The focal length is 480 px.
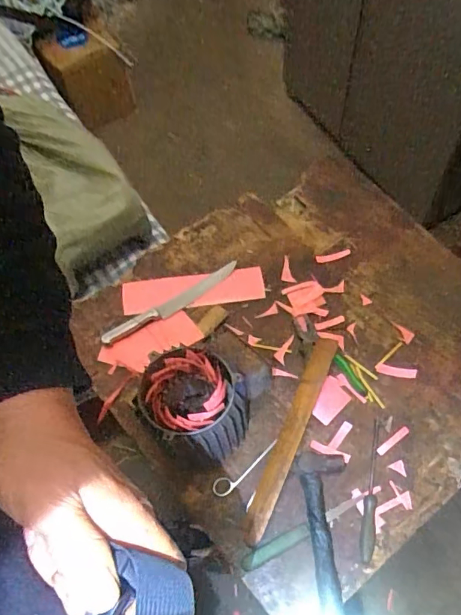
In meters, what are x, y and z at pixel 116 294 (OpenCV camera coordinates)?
(-0.214, -0.006, 0.993)

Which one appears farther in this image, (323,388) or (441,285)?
(441,285)

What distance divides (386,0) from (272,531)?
40.37 inches

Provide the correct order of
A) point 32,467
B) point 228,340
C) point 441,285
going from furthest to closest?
point 441,285
point 228,340
point 32,467

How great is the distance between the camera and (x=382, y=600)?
44.13 inches

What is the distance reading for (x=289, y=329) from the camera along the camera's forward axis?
2.975 feet

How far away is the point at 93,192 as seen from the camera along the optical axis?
122.4 centimetres

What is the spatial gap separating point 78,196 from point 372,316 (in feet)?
2.388

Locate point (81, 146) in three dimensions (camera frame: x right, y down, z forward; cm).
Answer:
(-31.6, -32.8, 121.9)

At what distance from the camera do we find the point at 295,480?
74.1 centimetres

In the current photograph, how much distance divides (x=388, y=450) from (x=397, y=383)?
130mm

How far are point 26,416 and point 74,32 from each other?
2.167 metres

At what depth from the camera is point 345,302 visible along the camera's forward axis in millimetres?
940

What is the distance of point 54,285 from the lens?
0.357 meters

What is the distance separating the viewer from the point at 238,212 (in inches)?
42.64

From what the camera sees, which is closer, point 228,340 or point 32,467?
point 32,467

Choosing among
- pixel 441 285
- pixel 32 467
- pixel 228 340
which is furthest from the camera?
pixel 441 285

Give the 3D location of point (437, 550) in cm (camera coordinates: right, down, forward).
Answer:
(58.1, 68.3, 117.4)

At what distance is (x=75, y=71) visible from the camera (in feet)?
6.937

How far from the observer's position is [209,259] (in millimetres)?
1025

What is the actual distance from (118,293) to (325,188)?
50.2cm

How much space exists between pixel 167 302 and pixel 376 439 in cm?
47.6
